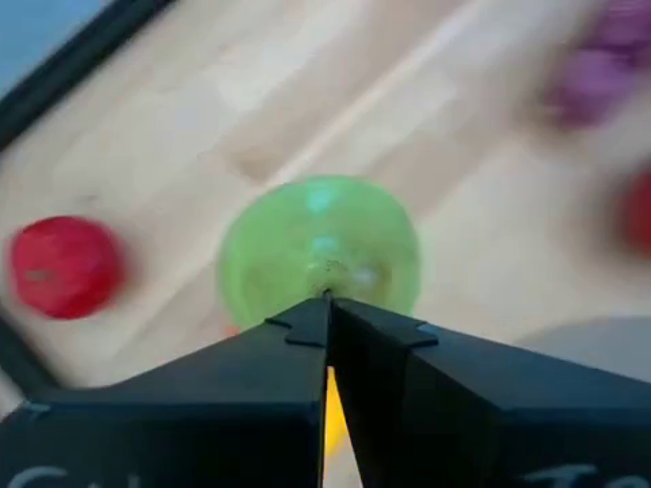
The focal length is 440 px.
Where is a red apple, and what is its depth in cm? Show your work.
Location: (64, 266)
Endpoints: (66, 217), (66, 319)
Size in the image = 319 - 217 = 102 px
Physical size ~ 6.1 cm
Depth = focal length * physical size / size in the image = 440 * 6.1 / 102 = 26.3 cm
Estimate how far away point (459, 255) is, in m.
0.306
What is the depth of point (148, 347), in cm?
30.2
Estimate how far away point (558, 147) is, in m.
0.312
